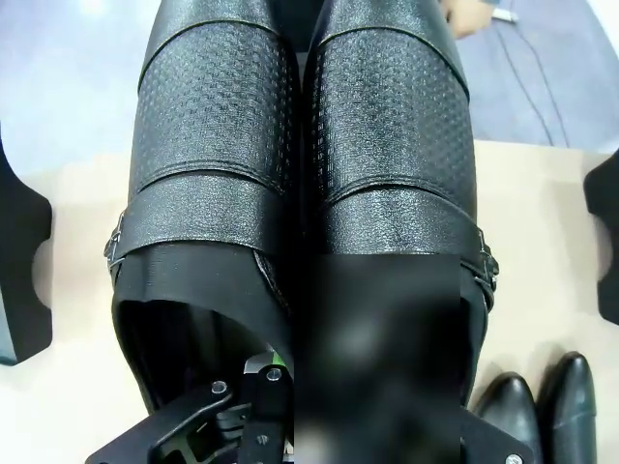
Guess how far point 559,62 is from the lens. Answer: 1194 millimeters.
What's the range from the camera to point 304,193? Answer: 133 millimeters.
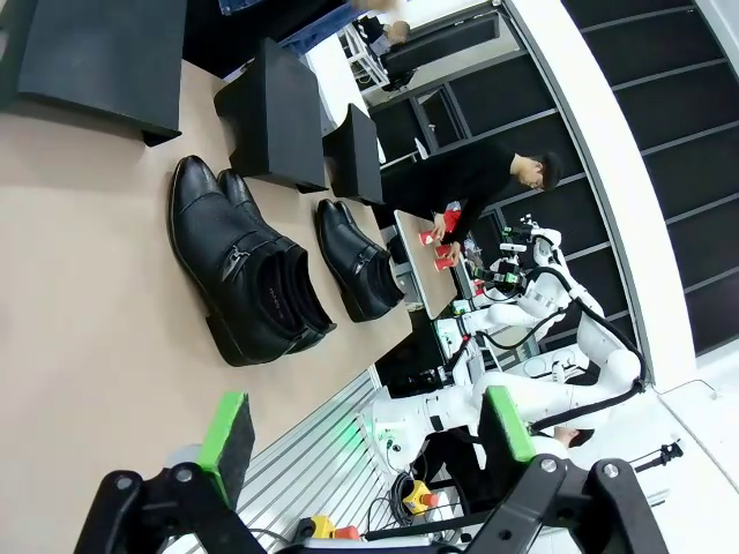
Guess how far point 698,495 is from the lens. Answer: 2045 millimeters.
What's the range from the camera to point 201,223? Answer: 446 millimeters.
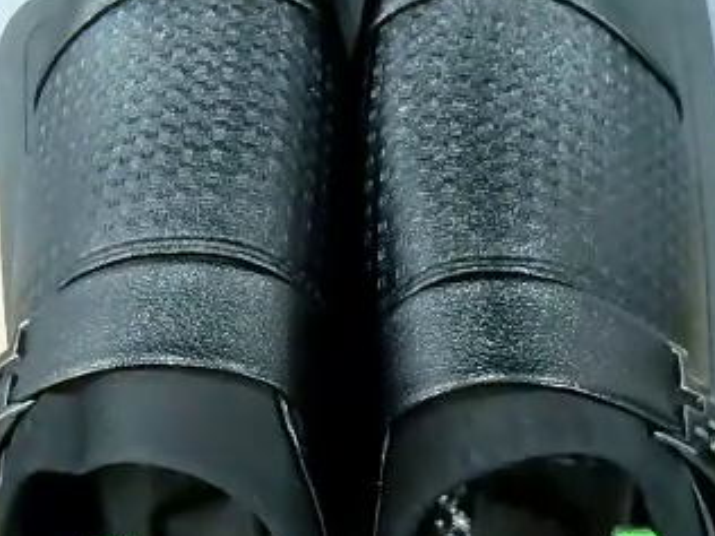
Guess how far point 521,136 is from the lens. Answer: 153 millimeters.
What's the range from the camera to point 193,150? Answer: 155 millimeters.
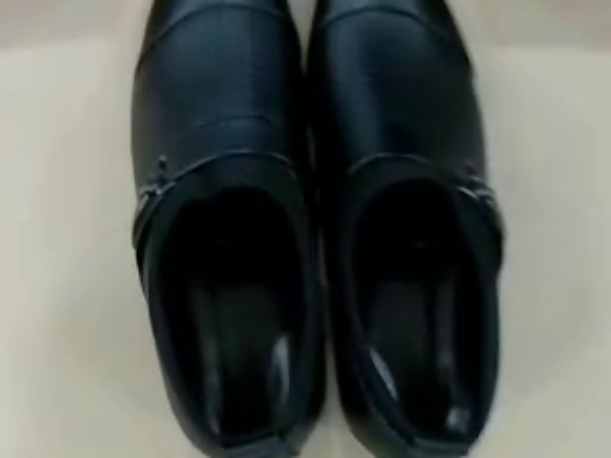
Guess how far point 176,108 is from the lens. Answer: 326 millimeters.
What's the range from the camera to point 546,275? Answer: 386 millimeters.
